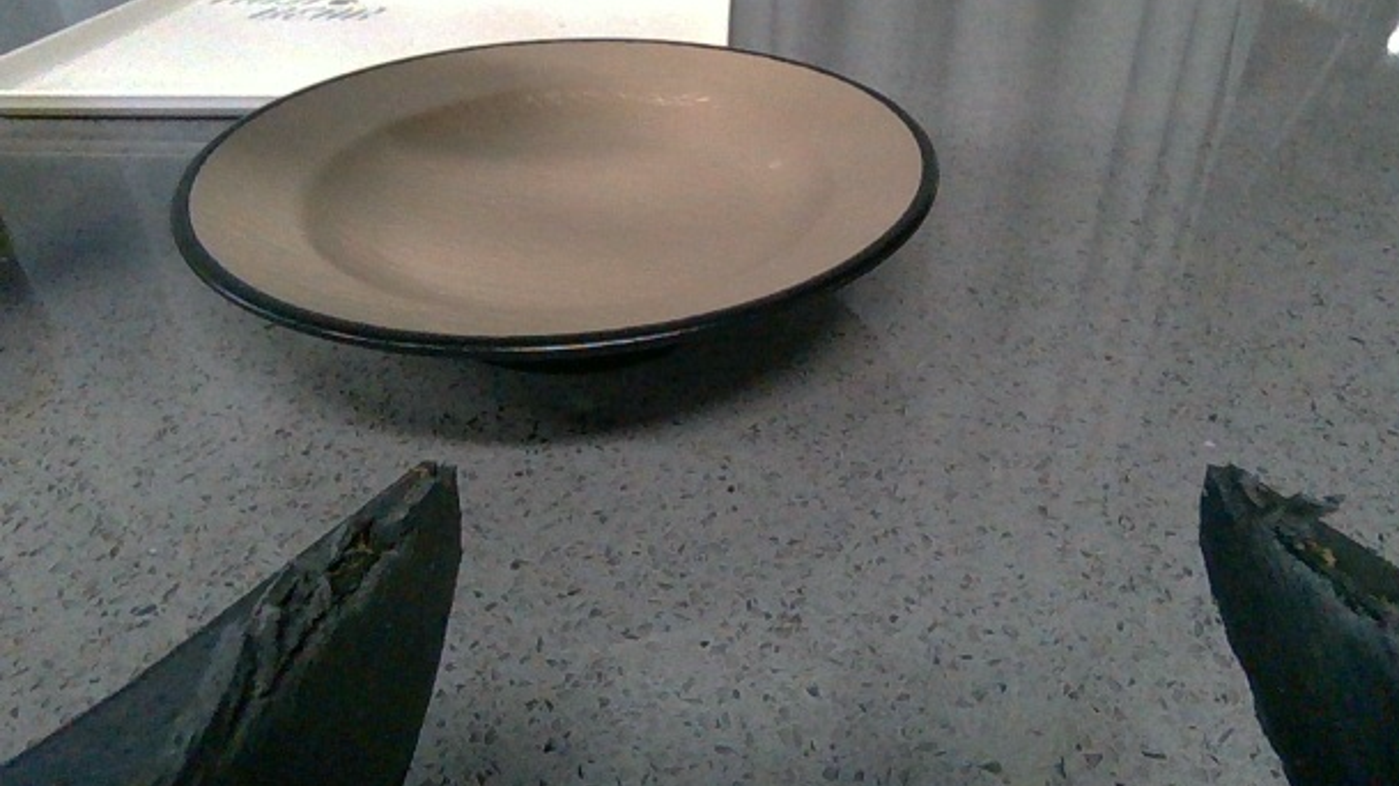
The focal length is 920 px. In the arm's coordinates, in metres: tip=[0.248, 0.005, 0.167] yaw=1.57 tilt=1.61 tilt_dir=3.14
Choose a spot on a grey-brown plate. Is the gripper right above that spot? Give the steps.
Grey-brown plate: pixel (554, 185)
Spot straight below the gripper: below the image
Offset right in the image ≈ -0.072 m
Offset up in the image ≈ 0.225 m
Image right, in the arm's axes = (cos(yaw), sin(yaw)) = (cos(1.57), sin(1.57)) = (0.001, 1.000)
Image up, in the arm's axes = (-sin(yaw), cos(yaw)) = (-1.000, 0.001)
Move = offset right × image right + offset up × image up = -0.072 × (0.001, 1.000) + 0.225 × (-1.000, 0.001) = (-0.225, -0.072) m
Target = tip + move = (0.248, 0.005) + (-0.225, -0.072) = (0.023, -0.067) m
Length of the move = √((-0.225)² + (-0.072)²) = 0.236 m
Lined up (within 0.02 m)? 0.236 ≥ 0.02, so no
